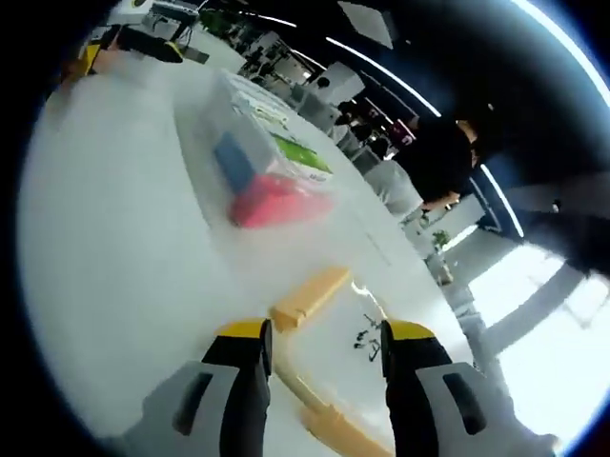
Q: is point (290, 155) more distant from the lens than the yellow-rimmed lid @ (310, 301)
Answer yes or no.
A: Yes
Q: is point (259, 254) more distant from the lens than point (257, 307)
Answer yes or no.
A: Yes
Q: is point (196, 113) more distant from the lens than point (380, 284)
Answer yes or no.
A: No
